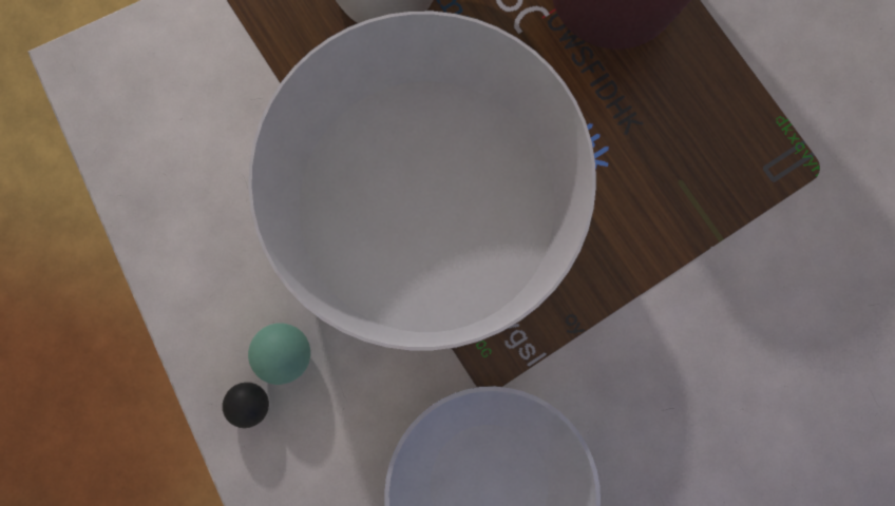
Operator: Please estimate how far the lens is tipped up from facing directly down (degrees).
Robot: ~7 deg
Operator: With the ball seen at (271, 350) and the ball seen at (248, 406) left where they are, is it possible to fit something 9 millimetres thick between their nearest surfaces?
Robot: no
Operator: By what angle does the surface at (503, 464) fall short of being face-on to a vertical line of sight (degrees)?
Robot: ~0 deg
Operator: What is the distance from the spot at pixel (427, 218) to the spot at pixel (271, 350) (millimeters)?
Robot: ~147 millimetres
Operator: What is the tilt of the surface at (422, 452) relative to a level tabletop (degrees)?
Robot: ~39 deg
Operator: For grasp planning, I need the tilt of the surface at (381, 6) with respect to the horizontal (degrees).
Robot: ~87 deg
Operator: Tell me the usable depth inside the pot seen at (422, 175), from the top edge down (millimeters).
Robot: ~90 millimetres
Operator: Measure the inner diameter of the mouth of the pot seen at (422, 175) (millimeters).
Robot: ~211 millimetres
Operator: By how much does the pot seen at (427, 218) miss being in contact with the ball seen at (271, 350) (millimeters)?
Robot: ~26 millimetres
